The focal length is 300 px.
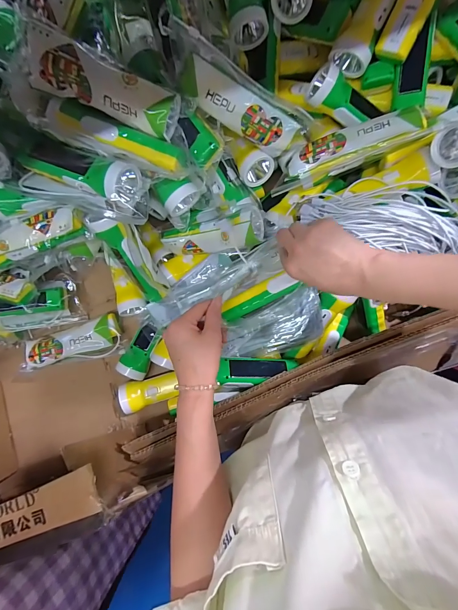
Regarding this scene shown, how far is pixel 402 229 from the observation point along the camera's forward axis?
1.277ft

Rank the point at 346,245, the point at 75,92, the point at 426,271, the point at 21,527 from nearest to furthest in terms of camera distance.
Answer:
the point at 426,271, the point at 346,245, the point at 75,92, the point at 21,527

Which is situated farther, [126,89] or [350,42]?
[350,42]

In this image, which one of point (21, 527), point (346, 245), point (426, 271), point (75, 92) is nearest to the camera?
point (426, 271)

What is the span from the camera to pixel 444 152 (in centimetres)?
38.4

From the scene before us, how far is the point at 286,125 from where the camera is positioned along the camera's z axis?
0.404 m

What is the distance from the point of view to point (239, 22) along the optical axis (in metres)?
0.390

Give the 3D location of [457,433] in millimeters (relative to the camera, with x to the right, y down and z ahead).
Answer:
(151, 85, 196)

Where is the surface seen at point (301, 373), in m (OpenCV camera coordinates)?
(0.102, 0.096, 0.417)

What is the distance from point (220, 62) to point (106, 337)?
0.436 m

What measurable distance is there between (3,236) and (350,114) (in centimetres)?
51.4

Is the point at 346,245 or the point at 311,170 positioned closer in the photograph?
the point at 346,245

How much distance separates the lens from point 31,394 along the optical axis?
0.606m

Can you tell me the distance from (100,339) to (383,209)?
487 mm

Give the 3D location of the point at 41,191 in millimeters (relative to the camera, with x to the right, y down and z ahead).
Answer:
(-240, -146, 381)

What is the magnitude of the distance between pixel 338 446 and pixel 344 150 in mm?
363

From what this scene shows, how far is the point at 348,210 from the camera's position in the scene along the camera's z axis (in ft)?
1.325

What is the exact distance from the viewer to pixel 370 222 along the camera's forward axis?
1.297 feet

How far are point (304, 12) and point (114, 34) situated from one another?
0.249 meters

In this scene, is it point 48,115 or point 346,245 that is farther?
point 48,115

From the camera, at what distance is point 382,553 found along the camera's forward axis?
0.549ft

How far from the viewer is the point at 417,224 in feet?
1.267

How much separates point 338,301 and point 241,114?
282 millimetres
